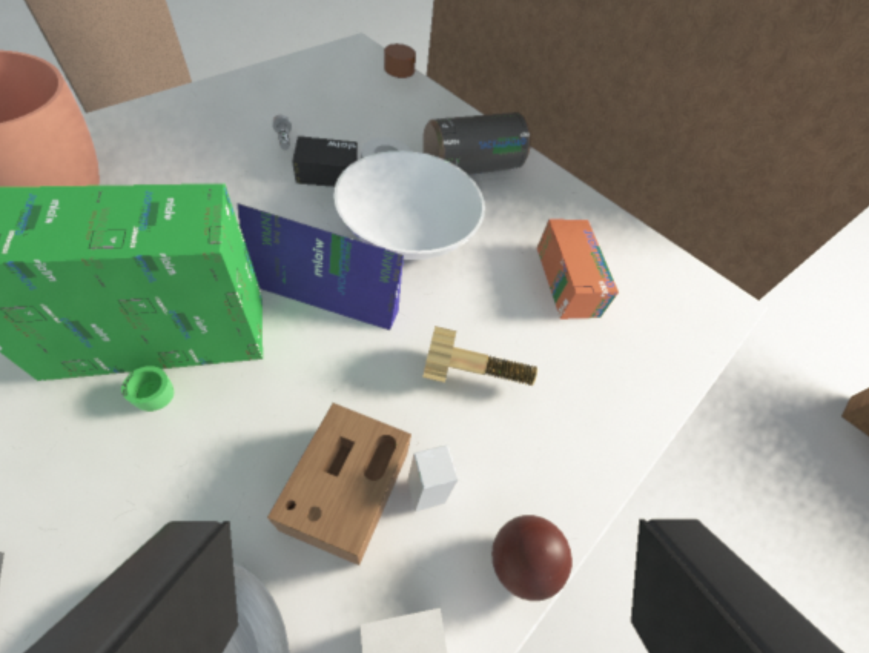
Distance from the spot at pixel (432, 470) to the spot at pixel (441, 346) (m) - 0.118 metres
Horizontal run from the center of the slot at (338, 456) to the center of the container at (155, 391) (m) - 0.172 metres
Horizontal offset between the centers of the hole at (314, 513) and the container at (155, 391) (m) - 0.180 metres
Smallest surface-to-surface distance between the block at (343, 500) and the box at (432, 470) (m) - 0.008 metres
